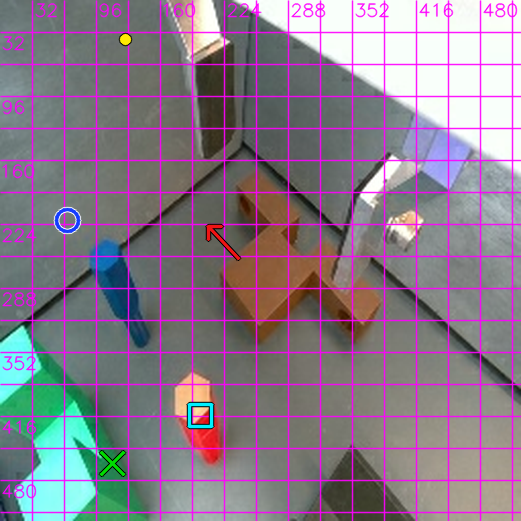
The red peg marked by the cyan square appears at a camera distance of 178 mm.
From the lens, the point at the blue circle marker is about 325 mm away.
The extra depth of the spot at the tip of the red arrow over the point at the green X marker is 143 mm.
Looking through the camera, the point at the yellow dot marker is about 307 mm away.
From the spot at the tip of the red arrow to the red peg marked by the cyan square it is 221 mm.
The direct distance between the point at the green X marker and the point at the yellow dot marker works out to 284 mm.
